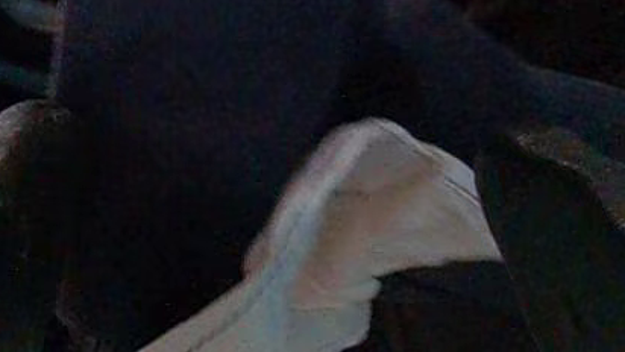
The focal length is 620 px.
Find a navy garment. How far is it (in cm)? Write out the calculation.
Location: (210, 40)
Opposite edges: (61, 49), (331, 104)
Size in the image = √((331 - 61)² + (104 - 49)²) = 276 px
Actual size ≈ 4.6 cm
Distance = focal length · actual size / size in the image = 620 · 4.6 / 276 = 10.3 cm
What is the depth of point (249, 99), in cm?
10.2
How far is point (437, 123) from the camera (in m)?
0.117
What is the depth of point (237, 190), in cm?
10.1
